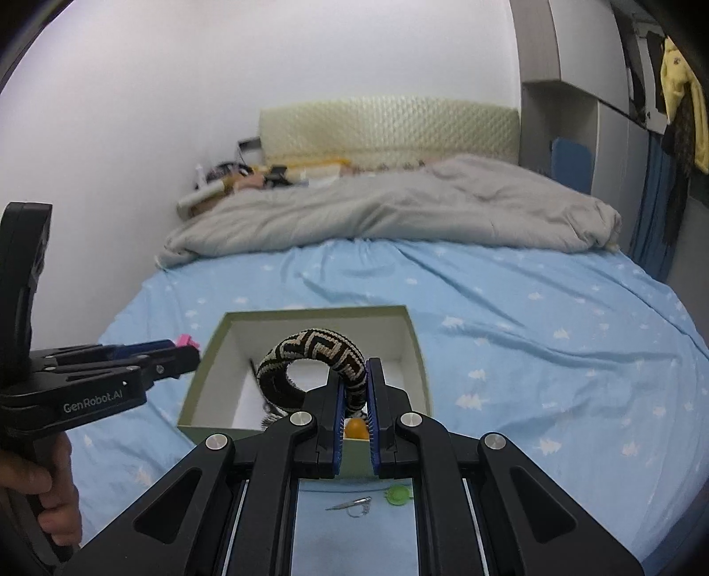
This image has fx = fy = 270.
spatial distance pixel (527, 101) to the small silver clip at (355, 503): 221.0 cm
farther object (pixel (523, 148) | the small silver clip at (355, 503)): pixel (523, 148)
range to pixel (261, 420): 32.1 cm
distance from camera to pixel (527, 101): 122.0 cm
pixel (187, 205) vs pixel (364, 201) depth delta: 62.6 cm
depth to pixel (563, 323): 41.2 cm
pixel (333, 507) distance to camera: 22.7 cm
